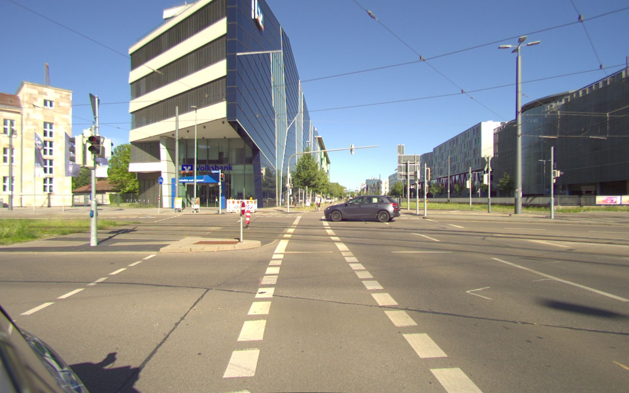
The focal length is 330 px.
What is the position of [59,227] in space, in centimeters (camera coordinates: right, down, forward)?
(-1184, 147, 1549)

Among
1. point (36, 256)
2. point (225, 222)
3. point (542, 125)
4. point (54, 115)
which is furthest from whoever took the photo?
point (542, 125)

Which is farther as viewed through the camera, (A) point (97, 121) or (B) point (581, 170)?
(B) point (581, 170)

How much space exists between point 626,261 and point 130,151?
46.5 metres

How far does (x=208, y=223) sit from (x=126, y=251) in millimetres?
10861

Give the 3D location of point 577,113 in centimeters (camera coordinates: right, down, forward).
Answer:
(5515, -1634, 6737)

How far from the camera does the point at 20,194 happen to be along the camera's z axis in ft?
137

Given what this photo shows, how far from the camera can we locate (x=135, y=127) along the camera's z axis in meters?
41.0

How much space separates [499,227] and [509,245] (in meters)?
6.23

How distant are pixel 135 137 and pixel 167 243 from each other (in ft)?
119

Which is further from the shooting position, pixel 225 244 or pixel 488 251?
pixel 225 244

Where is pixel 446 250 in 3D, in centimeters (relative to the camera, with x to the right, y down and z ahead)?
(346, 136, 829)

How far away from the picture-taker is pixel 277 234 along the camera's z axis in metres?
12.6

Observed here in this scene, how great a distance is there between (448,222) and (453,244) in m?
8.16

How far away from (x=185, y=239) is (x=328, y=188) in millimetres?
67930

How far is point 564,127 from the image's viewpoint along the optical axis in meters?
75.5

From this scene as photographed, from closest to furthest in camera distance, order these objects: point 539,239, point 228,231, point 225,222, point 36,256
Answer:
1. point 36,256
2. point 539,239
3. point 228,231
4. point 225,222

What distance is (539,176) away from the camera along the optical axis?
7987 centimetres

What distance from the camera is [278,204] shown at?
46840 mm

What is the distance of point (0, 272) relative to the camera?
6.51 metres

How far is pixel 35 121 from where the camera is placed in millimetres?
41918

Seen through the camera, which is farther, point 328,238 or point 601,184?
point 601,184

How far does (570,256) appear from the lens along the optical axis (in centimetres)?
733
